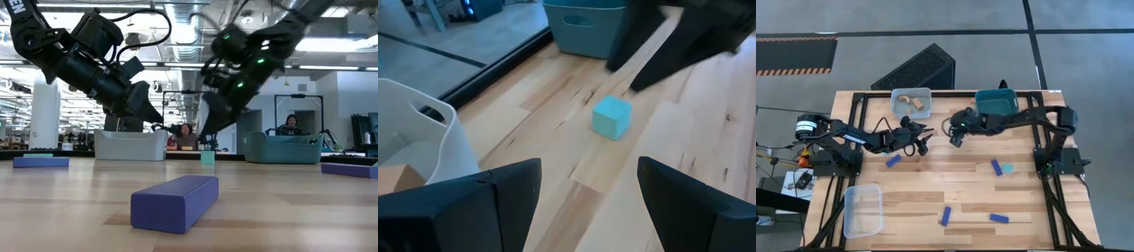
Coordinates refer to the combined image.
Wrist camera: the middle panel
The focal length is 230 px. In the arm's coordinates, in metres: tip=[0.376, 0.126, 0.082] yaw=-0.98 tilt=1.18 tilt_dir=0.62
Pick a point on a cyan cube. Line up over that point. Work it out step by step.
Cyan cube: pixel (612, 116)
Where the gripper would land: (591, 242)
Offset right in the image ~ 0.029 m
Offset up in the image ~ 0.103 m
Image right, in the arm's axes = (cos(yaw), sin(yaw)) = (cos(-0.98), sin(-0.98)) = (0.557, -0.830)
Image up, in the arm's axes = (-sin(yaw), cos(yaw)) = (0.830, 0.557)
Move = offset right * image right + offset up * image up = 0.029 * (0.557, -0.830) + 0.103 * (0.830, 0.557) = (0.102, 0.033) m
Goal = tip + move = (0.376, 0.126) + (0.102, 0.033) = (0.478, 0.159) m
Length of the move = sqrt(0.102**2 + 0.033**2) = 0.107 m
Lined up already (within 0.02 m)? 0.107 >= 0.02, so no
